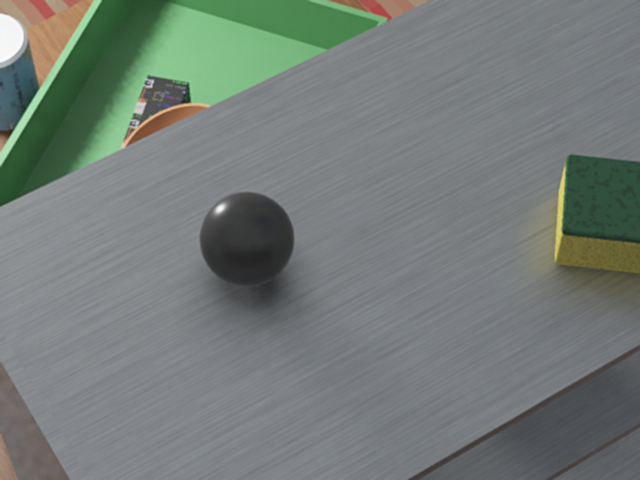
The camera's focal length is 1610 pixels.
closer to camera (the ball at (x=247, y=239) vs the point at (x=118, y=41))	the ball at (x=247, y=239)
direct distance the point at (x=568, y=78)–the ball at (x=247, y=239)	26.7 centimetres
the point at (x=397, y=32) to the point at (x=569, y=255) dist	21.2 centimetres
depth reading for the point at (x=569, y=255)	97.3 centimetres
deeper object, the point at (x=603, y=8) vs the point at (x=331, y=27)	the point at (x=331, y=27)
